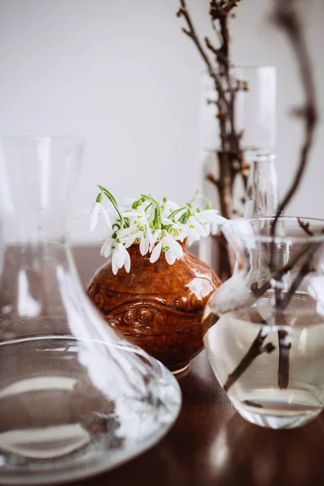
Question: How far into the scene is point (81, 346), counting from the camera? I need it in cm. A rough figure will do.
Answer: I'd say 58 cm.

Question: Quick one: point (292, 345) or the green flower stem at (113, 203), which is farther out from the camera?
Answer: That's the green flower stem at (113, 203).

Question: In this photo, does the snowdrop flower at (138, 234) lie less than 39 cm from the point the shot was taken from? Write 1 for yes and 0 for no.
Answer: 0

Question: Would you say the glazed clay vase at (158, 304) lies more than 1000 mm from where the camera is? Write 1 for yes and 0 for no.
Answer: 0

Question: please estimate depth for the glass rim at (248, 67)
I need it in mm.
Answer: Depth: 913 mm.

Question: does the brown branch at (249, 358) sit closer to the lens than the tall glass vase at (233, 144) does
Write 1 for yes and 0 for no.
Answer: 1

